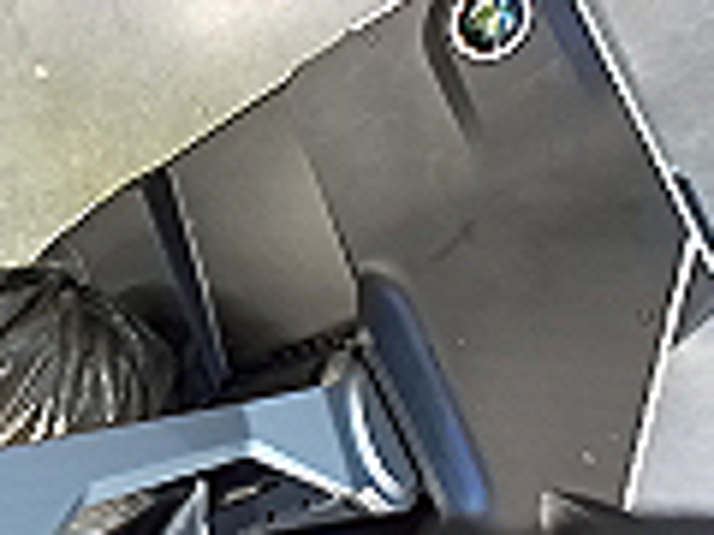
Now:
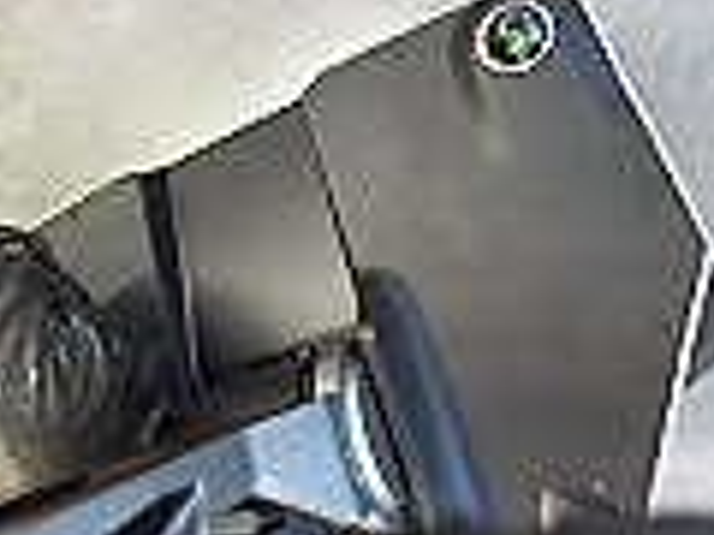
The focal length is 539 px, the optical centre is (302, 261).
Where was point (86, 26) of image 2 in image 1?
out of view
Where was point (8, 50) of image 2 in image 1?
out of view
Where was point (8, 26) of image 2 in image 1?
out of view
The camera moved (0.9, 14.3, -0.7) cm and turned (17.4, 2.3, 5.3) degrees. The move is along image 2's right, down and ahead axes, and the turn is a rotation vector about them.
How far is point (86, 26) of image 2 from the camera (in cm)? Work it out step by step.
Match in image 1: out of view, so can't triangulate
Estimated depth: about 93.3 cm
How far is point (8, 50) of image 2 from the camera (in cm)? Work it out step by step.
Match in image 1: out of view, so can't triangulate
Estimated depth: about 100.7 cm
